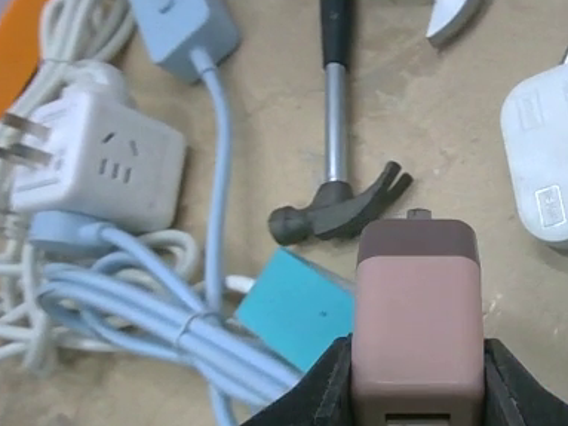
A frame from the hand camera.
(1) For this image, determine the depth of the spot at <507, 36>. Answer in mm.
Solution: The depth is 268 mm.
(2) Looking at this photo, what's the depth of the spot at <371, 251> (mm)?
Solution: Roughly 136 mm from the viewpoint.
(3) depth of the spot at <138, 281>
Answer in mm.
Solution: It's 307 mm away.
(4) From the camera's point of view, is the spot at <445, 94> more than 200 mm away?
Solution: Yep.
